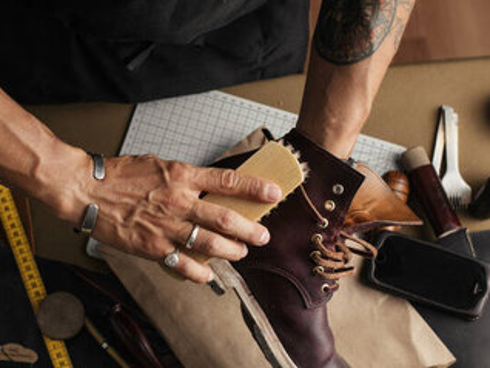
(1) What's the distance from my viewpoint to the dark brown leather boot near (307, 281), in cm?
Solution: 84.2 cm
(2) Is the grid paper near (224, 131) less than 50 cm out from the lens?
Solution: No
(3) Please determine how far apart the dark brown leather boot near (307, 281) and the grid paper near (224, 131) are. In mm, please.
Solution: 216 mm
